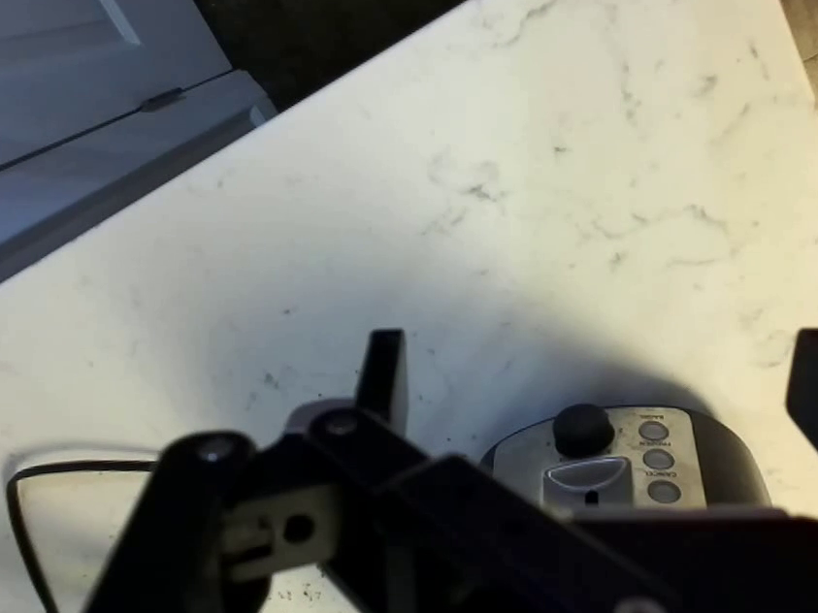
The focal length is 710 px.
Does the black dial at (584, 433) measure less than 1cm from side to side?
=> no
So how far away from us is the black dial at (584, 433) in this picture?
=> 332mm
